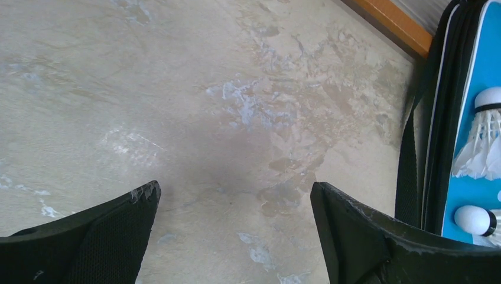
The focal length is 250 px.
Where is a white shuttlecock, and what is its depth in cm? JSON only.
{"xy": [477, 161], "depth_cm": 21.0}
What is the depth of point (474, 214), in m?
0.234
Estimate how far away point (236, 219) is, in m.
0.199
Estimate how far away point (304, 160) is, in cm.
22.4
